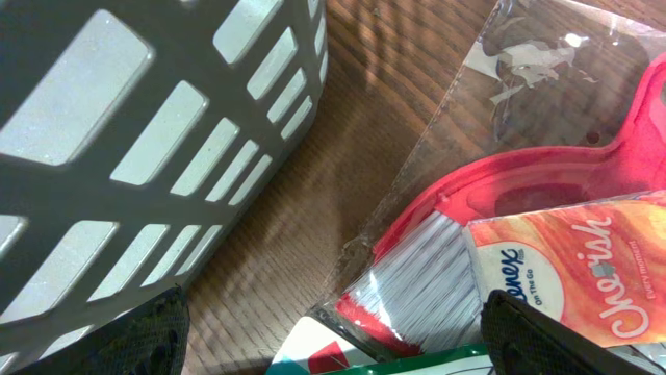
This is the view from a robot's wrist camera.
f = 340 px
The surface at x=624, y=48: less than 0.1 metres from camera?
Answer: no
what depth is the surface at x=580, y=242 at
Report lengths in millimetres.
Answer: 130 millimetres
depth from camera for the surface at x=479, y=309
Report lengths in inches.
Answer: 6.4 inches
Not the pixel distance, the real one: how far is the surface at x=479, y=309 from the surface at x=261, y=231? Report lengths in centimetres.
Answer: 12.4 centimetres
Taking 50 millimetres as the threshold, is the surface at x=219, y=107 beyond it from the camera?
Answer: yes
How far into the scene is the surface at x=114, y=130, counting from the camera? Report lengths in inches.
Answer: 2.7 inches
